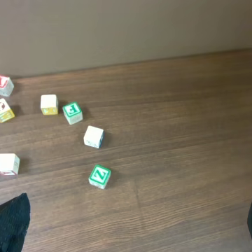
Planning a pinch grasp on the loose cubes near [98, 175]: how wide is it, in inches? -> Something like 1.3 inches.
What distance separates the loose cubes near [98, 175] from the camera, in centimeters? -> That's 40.5 centimeters.
